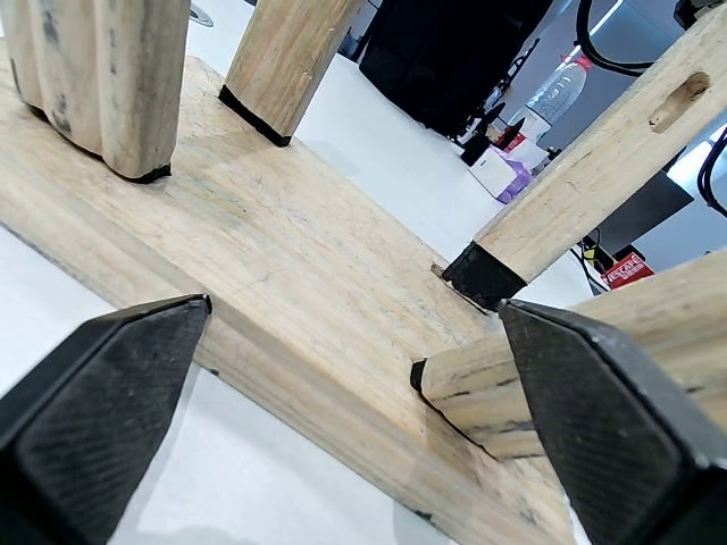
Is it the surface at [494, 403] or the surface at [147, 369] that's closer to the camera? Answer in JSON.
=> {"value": "surface at [147, 369]"}
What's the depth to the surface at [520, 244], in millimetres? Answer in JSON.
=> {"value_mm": 180}
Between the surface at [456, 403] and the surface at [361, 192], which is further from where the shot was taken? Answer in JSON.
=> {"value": "surface at [361, 192]"}
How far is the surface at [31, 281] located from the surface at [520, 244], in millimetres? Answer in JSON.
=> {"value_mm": 194}
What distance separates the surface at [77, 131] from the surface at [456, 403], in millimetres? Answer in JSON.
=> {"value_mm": 141}
